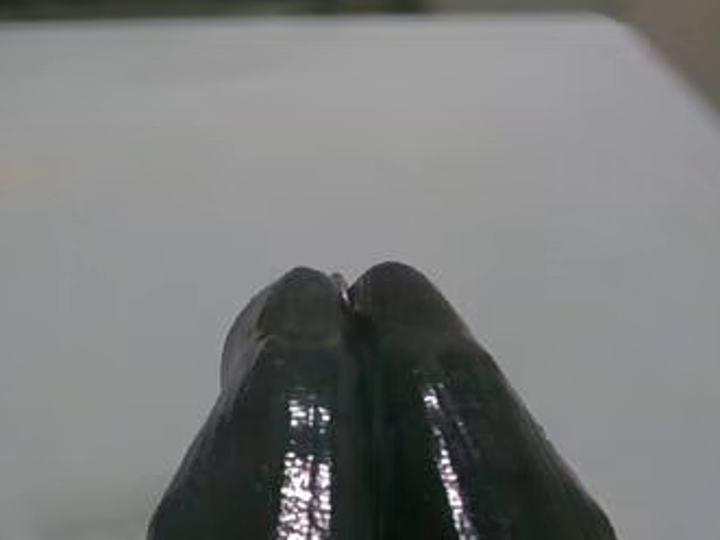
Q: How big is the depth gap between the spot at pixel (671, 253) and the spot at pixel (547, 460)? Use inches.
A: 10.7 inches
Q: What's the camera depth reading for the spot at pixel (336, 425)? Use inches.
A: 2.7 inches
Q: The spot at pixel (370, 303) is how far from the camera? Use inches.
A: 3.5 inches
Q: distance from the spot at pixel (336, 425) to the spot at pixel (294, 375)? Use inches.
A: 0.2 inches
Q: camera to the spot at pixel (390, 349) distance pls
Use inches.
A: 3.0 inches
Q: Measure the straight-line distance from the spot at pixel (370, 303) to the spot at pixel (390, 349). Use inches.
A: 0.5 inches
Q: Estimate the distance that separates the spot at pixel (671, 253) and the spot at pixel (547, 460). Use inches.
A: 11.4 inches
